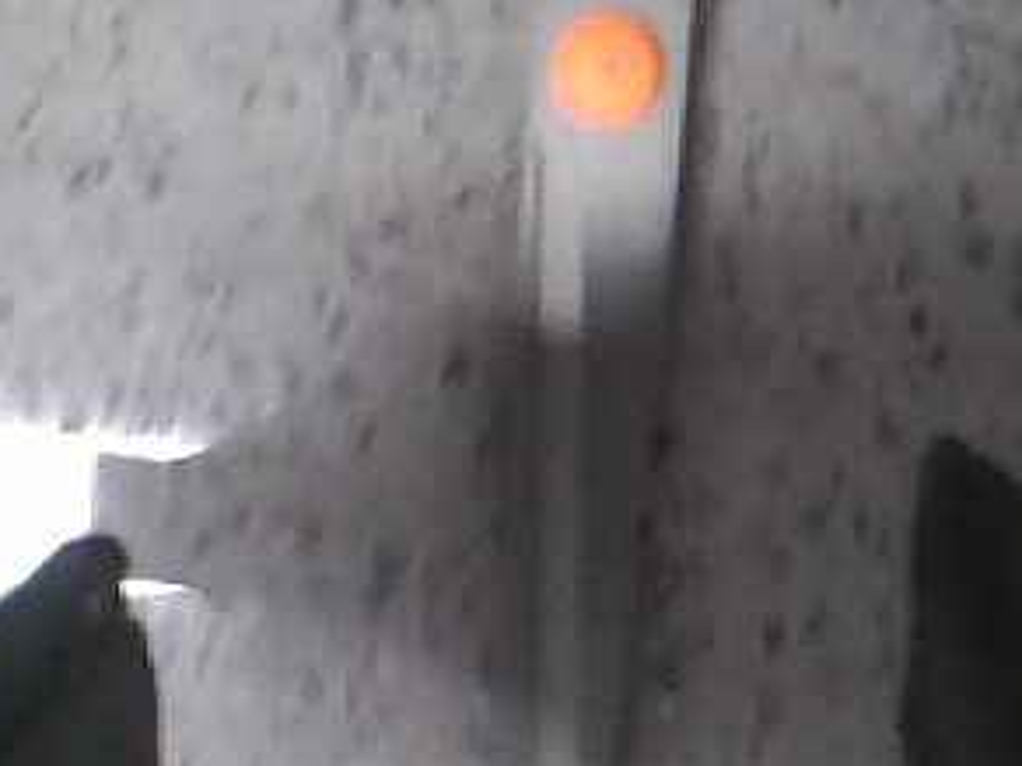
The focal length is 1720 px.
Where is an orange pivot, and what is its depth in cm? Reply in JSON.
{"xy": [607, 64], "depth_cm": 15.6}
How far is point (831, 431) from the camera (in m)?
0.164
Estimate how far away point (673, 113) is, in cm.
16.0
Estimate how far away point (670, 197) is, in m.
0.162
